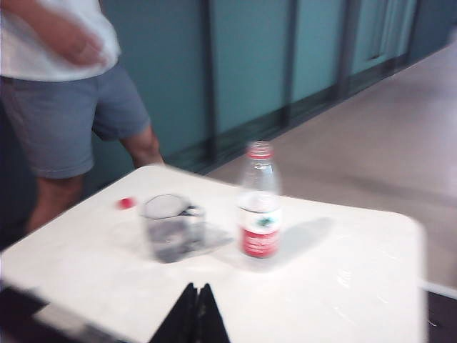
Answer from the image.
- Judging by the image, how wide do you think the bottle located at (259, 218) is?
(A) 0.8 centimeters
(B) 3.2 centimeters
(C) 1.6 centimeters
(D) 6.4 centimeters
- D
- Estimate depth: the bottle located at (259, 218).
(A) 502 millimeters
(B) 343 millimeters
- A
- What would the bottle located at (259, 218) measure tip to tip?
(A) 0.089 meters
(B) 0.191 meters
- B
